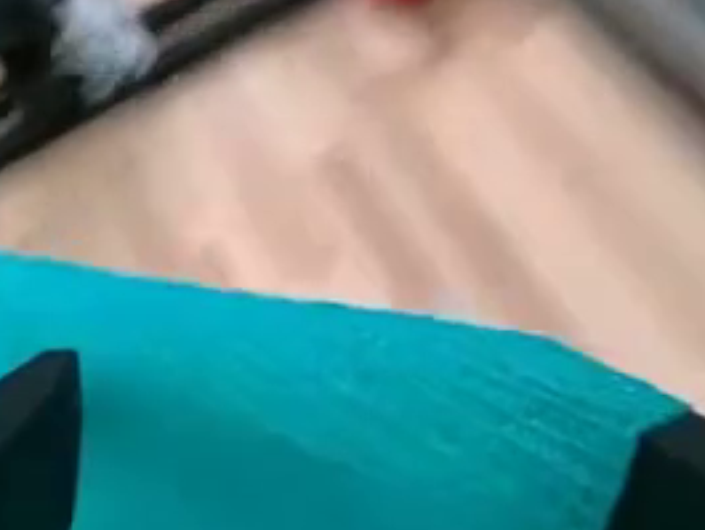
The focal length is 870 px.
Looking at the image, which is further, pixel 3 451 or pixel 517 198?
pixel 517 198

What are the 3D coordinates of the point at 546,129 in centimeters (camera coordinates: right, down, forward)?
(12.3, -8.9, 58.5)

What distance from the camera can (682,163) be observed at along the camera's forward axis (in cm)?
55.4

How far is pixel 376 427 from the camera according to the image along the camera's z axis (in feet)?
0.328

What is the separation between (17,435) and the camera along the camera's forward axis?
7.7 cm

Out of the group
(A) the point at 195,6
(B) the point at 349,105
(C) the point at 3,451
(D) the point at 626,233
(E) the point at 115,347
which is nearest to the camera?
(C) the point at 3,451

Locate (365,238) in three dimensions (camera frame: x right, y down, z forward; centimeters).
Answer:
(0.6, -1.8, 57.1)

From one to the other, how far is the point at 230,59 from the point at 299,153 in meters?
0.116

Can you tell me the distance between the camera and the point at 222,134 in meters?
0.639

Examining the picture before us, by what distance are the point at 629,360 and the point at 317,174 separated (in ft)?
0.766

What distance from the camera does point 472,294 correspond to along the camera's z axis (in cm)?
53.8

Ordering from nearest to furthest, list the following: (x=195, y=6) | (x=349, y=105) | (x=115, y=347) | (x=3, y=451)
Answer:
(x=3, y=451) < (x=115, y=347) < (x=349, y=105) < (x=195, y=6)

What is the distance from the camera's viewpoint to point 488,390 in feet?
0.323

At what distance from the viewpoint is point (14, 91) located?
2.158 ft

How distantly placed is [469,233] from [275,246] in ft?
0.417

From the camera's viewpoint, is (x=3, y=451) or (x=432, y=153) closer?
(x=3, y=451)

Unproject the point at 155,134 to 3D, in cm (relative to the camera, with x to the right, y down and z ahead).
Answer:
(-15.4, -10.2, 65.2)

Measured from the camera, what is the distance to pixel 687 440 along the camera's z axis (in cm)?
8.4

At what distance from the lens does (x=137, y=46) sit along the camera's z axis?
667 mm

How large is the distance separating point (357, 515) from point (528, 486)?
20 millimetres

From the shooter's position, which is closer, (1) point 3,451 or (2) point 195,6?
(1) point 3,451

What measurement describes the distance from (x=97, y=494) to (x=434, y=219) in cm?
46.9

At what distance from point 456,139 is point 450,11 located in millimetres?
118
